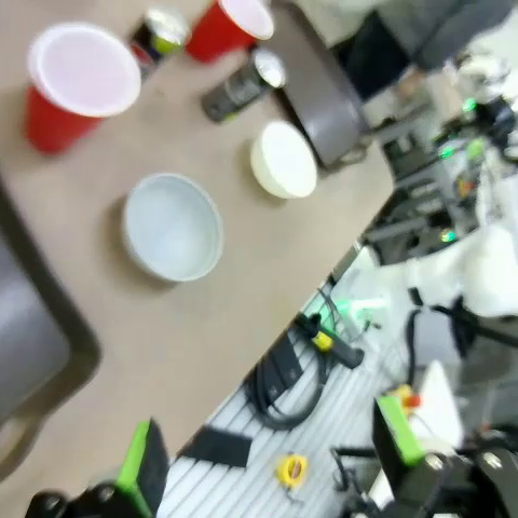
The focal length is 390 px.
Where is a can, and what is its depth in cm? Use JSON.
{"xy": [260, 76], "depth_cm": 38.9}
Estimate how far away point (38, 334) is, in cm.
30.8
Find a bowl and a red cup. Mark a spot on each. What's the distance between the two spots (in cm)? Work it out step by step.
Bowl: pixel (172, 220), depth ≈ 40.6 cm
Red cup: pixel (232, 24), depth ≈ 38.9 cm
Gap across the image ≈ 23.7 cm
Depth gap = 40.6 − 38.9 = 1.7 cm
Straight-line distance = √(gap across the image² + depth gap²) = √(23.7² + 1.7²) = 23.8 cm
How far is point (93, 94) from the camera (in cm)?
27.3
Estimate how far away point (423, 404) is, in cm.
104.5
